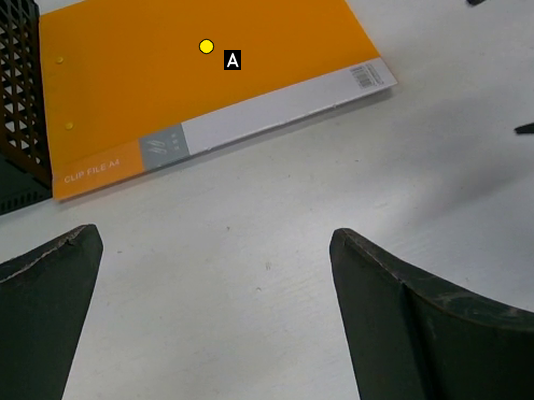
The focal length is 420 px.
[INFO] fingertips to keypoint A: 12 inches
